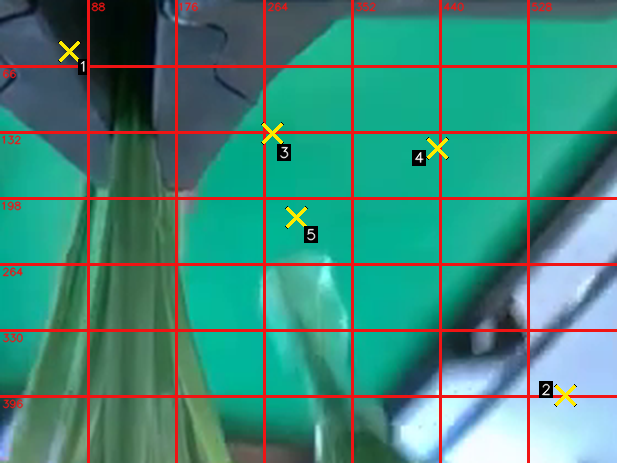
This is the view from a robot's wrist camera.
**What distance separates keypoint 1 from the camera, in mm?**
65 mm

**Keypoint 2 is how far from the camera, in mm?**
2351 mm

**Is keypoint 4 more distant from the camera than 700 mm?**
no

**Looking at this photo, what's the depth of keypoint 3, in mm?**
463 mm

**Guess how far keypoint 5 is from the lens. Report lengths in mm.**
511 mm

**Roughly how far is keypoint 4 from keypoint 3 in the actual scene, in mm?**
120 mm

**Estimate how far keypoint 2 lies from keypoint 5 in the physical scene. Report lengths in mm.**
2081 mm

